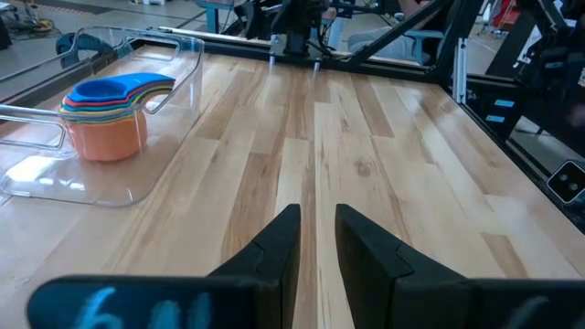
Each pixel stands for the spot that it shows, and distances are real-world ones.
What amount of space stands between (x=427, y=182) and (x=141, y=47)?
69.3 cm

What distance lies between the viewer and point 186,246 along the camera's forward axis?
0.27m

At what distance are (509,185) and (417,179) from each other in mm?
138

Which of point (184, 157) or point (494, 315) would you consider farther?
point (184, 157)

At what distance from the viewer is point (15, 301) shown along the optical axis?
21.2cm

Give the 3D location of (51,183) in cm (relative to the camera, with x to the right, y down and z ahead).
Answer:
(-25.5, 1.7, 30.7)

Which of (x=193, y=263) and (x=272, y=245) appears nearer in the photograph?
(x=272, y=245)

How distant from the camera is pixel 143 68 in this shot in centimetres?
59.1

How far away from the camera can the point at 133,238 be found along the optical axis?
26.6 cm

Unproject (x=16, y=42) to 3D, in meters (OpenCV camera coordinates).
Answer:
(-2.818, -1.265, 2.981)

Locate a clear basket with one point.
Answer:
(101,178)

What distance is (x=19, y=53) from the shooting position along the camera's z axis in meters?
2.77

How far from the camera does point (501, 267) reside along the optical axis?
0.949 ft

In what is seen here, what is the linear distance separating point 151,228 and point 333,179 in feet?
0.69

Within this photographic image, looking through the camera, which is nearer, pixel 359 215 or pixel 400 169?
pixel 359 215

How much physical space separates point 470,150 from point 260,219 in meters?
0.38

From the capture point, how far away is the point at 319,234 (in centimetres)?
29.7

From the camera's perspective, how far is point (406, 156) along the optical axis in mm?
438
